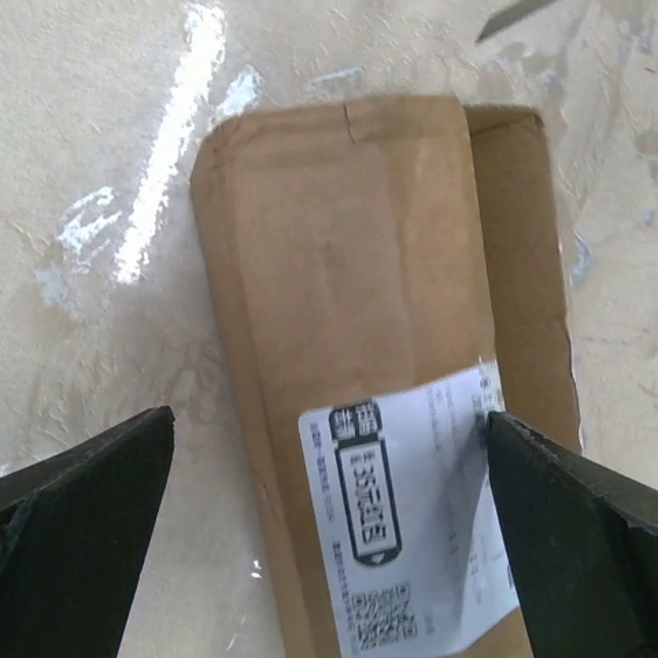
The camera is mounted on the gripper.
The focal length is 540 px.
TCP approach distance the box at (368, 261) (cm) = 2
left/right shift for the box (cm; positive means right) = 1
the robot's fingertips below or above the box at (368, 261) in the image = below
